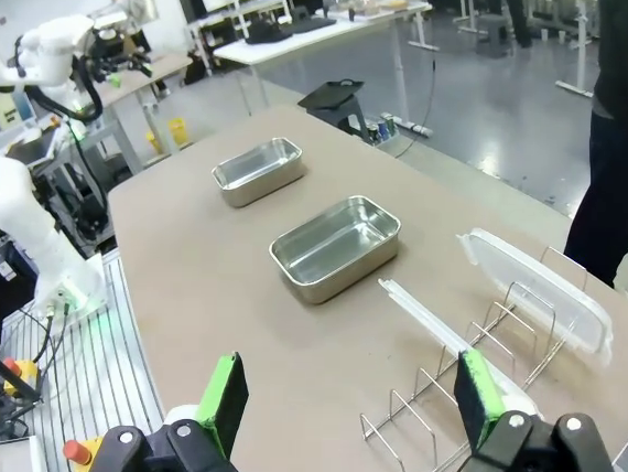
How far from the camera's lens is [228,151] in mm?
1029

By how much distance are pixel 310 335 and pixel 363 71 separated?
3.738 m

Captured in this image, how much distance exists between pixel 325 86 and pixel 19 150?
2.115 m

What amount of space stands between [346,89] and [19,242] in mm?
2060

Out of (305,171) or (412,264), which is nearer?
(412,264)

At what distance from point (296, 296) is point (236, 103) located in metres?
3.697

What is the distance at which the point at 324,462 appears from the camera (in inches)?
15.55

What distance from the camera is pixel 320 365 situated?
1.621 feet

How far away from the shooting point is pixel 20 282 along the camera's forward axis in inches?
71.64

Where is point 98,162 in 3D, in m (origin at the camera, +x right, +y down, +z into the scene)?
(-1.516, -0.514, 2.514)

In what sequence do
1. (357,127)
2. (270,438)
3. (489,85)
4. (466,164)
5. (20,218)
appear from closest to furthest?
(270,438)
(20,218)
(466,164)
(357,127)
(489,85)

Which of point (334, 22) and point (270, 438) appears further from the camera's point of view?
point (334, 22)

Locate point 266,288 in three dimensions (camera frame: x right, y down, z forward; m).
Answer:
(-0.075, 0.082, 0.620)

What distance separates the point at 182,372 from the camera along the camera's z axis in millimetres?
534

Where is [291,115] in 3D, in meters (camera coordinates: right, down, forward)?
(-0.065, -0.344, 1.111)

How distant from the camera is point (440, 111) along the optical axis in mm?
2789

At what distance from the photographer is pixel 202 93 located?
14.837 ft

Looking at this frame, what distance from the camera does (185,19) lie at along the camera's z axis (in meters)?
5.055

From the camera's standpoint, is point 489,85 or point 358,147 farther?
point 489,85

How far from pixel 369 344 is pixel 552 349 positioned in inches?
9.26

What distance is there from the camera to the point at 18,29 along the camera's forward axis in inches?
165.04

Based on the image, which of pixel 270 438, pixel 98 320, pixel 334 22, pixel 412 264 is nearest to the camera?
pixel 270 438

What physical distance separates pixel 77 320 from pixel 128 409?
0.326 meters
